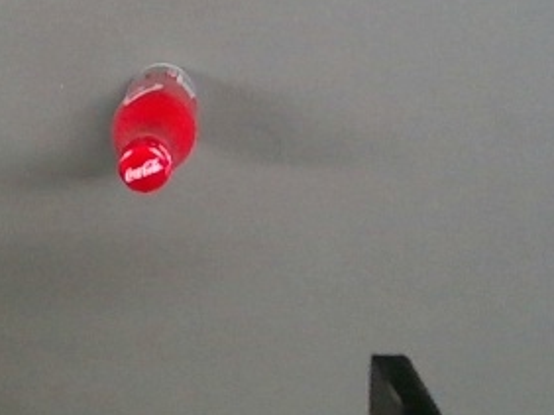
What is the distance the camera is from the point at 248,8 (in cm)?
55.6

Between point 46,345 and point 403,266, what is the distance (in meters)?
0.295

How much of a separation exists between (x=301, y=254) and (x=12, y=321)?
9.42 inches

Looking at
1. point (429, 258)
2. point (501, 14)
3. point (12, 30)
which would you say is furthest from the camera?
point (429, 258)

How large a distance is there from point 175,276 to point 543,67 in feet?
1.070

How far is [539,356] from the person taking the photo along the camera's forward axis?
0.665 metres

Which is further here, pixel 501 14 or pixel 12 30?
pixel 501 14

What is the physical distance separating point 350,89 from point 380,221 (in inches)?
4.25

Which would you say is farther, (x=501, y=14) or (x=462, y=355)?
(x=462, y=355)

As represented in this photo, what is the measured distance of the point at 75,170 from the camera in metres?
0.577

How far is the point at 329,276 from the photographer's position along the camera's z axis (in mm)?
625

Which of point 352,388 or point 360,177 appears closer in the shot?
point 360,177

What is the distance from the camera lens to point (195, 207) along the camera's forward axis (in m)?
0.596

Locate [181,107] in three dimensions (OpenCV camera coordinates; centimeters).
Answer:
(-6.1, -6.4, 48.0)

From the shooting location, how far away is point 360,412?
2.177ft

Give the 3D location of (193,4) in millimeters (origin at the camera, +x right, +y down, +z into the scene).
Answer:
(-62, -151, 551)

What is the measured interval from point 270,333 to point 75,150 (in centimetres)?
21.6

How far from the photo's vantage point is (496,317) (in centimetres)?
65.1

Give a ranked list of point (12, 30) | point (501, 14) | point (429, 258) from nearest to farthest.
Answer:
point (12, 30) → point (501, 14) → point (429, 258)

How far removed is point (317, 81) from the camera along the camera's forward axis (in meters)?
0.577

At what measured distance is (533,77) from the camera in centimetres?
59.5

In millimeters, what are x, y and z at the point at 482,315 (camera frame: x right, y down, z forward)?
(163, 85, 649)

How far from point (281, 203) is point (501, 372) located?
0.233m
